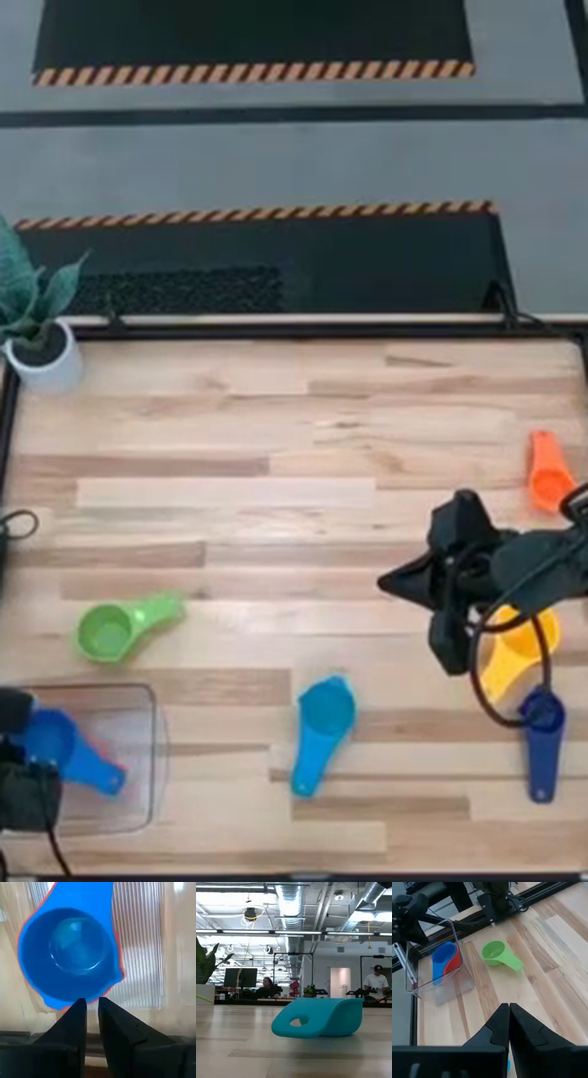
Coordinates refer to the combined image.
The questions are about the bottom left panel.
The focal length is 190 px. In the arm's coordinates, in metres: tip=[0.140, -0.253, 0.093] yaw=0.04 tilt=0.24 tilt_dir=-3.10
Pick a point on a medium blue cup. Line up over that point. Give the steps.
Medium blue cup: pixel (68, 956)
Going straight down, the gripper lands at: (102, 970)
Gap right in the image: about -0.036 m
Gap up in the image: about 0.004 m
Image right, in the arm's axes = (cos(yaw), sin(yaw)) = (cos(0.04), sin(0.04)) = (0.999, 0.040)
Image up, in the arm's axes = (-sin(yaw), cos(yaw)) = (-0.040, 0.999)
Move = gap right * image right + gap up * image up = -0.036 * (0.999, 0.040) + 0.004 * (-0.040, 0.999) = (-0.036, 0.003) m
New position = tip + move = (0.140, -0.253) + (-0.036, 0.003) = (0.104, -0.250) m
Length of the move = sqrt((-0.036)^2 + 0.003^2) = 0.036 m
Lined up already (within 0.02 m)? 0.036 >= 0.02, so no
